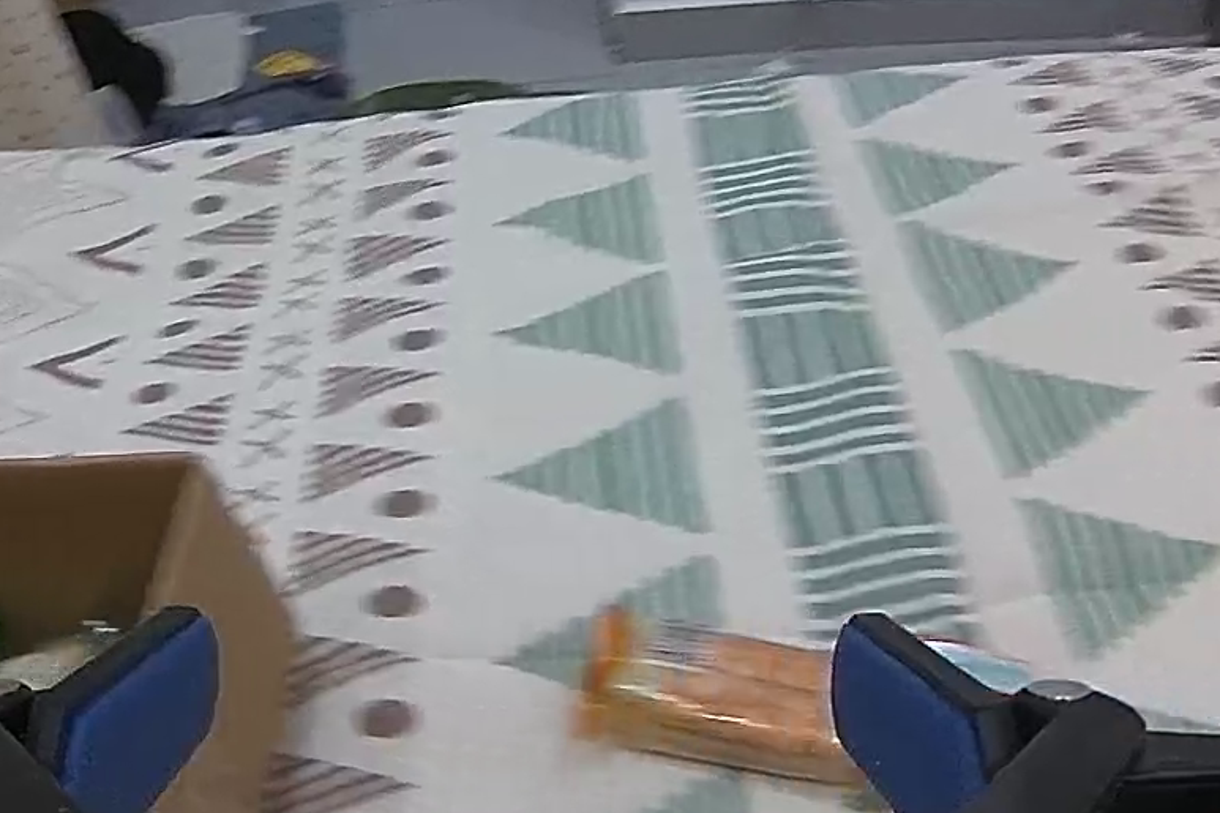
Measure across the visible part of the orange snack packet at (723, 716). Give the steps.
Physical size ≈ 4.0 cm
Endpoints: (714, 766), (739, 635)
Size in the image = sqrt((739 - 714)^2 + (766 - 635)^2) = 133 px
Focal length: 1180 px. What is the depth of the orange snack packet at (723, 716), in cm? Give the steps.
Distance = focal length * physical size / size in the image = 1180 * 4.0 / 133 = 35.5 cm
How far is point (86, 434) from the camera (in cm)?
49.4
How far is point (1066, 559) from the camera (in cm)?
37.0
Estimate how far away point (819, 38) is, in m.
1.587
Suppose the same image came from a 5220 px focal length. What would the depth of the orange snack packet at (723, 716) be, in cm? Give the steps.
Distance = focal length * physical size / size in the image = 5220 * 4.0 / 133 = 157.0 cm
